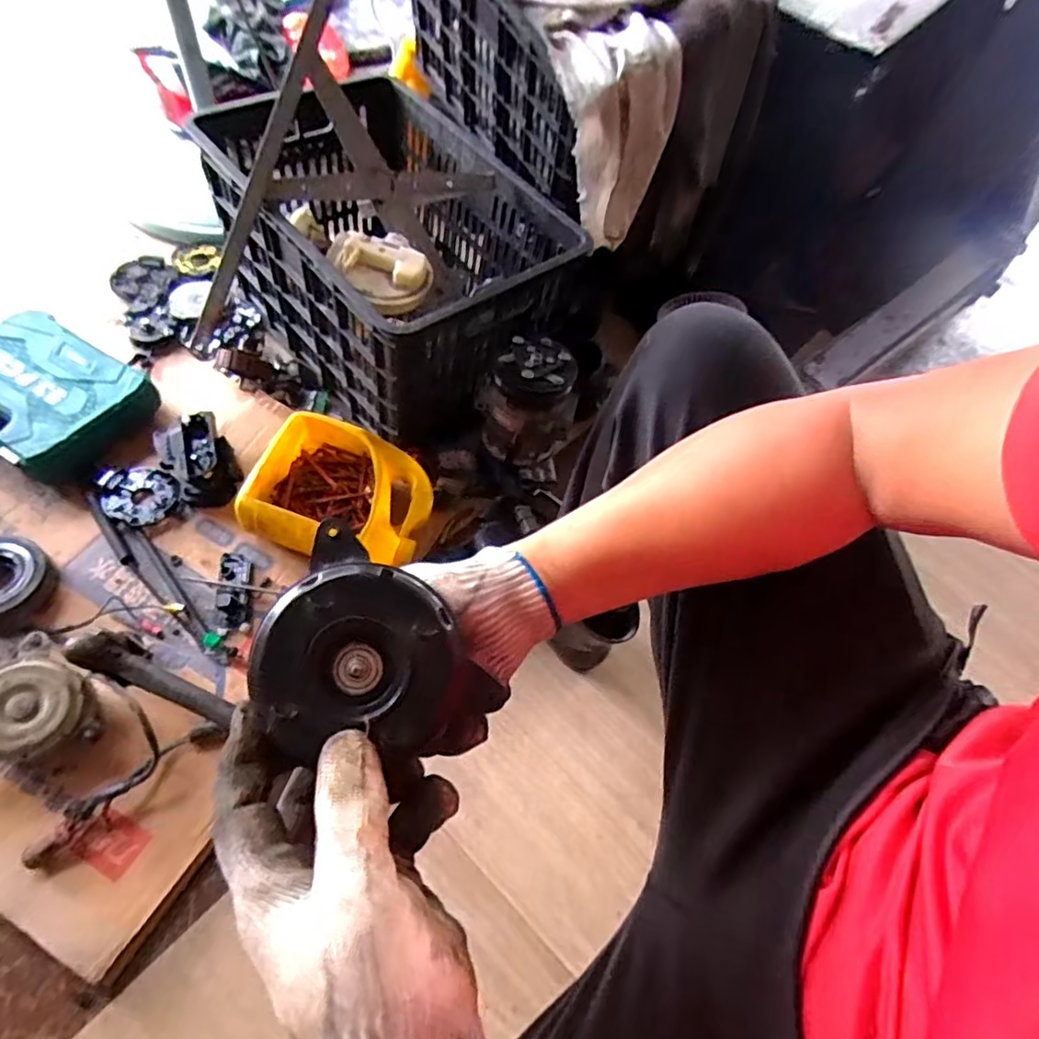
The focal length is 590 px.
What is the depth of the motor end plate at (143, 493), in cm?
80.0
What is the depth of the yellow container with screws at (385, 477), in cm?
79.0
